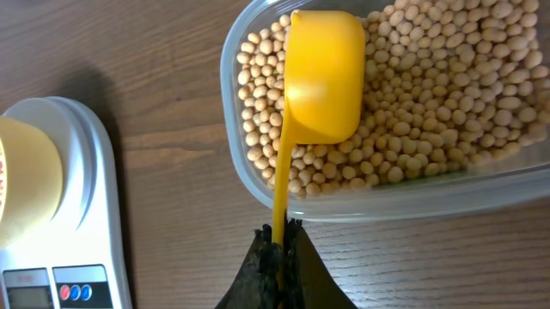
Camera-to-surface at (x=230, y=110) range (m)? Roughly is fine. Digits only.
0.14
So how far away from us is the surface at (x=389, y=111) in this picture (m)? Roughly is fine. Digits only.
0.14
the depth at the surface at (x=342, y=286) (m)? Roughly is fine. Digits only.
0.19
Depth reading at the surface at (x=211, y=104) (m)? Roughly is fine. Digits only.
0.23
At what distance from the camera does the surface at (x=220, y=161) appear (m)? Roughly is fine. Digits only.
0.22
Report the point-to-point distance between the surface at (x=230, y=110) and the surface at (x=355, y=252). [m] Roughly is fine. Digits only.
0.13
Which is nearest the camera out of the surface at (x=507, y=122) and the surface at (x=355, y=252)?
surface at (x=507, y=122)
